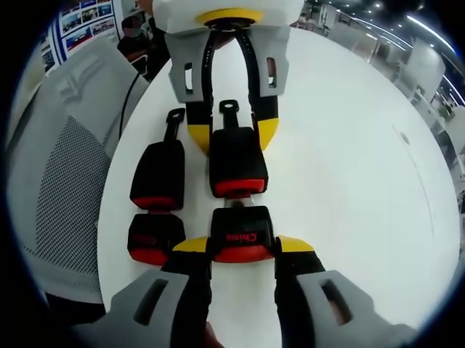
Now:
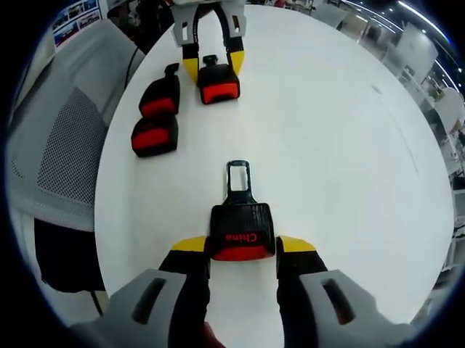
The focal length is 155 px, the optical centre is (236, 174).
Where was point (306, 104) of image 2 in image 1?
[344, 185]
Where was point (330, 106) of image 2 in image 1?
[366, 180]
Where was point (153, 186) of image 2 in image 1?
hidden
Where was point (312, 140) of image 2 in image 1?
[345, 240]
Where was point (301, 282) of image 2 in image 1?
on the gripper
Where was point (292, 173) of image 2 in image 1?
hidden
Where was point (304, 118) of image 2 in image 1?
[340, 209]
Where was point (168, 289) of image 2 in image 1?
on the gripper
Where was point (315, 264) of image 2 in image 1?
on the gripper
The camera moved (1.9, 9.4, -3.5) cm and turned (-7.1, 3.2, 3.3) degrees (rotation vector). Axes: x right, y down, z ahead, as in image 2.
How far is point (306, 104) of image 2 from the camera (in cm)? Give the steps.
Same point in image 1: (344, 185)
Lens distortion: too large to triangulate
Depth ≈ 20.5 cm
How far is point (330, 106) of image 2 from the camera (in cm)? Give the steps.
Same point in image 1: (366, 180)
Lens distortion: too large to triangulate
Depth ≈ 20.9 cm
